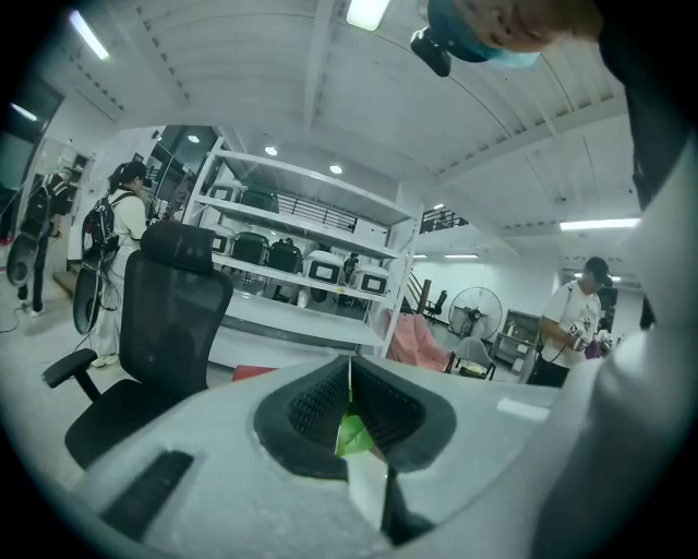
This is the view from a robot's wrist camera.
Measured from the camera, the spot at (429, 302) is 5.53m away.
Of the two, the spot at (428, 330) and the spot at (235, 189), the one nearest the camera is the spot at (235, 189).
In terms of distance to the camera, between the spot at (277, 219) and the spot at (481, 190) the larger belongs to the spot at (481, 190).
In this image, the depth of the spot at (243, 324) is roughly 1.74m.
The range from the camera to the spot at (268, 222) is 1.34m.
